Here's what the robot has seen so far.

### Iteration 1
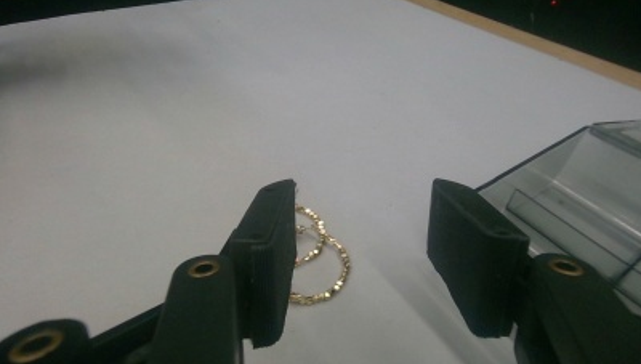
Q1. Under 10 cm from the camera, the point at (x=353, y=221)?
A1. No


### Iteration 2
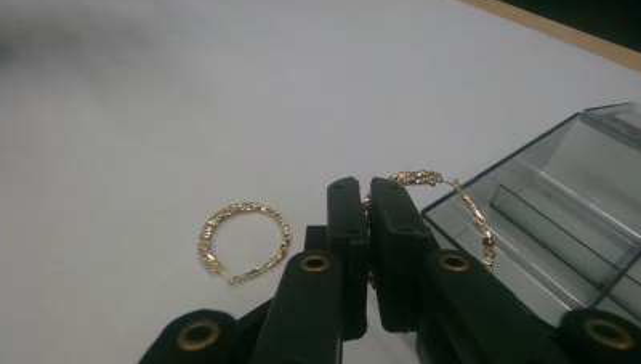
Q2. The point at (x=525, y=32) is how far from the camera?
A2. Seen from the camera, the point at (x=525, y=32) lies at a depth of 36.3 cm.

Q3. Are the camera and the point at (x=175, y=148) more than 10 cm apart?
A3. Yes

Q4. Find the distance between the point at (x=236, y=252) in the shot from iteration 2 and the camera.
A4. The camera depth at the point at (x=236, y=252) in the shot from iteration 2 is 17.2 cm.

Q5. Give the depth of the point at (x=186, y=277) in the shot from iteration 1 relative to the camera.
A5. From the lens, the point at (x=186, y=277) in the shot from iteration 1 is about 6.3 cm away.

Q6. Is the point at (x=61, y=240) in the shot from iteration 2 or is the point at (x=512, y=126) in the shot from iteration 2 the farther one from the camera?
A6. Between the point at (x=61, y=240) in the shot from iteration 2 and the point at (x=512, y=126) in the shot from iteration 2, the object deeper in the scene is the point at (x=512, y=126) in the shot from iteration 2.

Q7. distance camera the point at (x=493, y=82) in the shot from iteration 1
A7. Looking through the camera, the point at (x=493, y=82) in the shot from iteration 1 is about 33.4 cm away.

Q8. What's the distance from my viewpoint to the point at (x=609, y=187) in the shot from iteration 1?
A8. Looking through the camera, the point at (x=609, y=187) in the shot from iteration 1 is about 20.5 cm away.

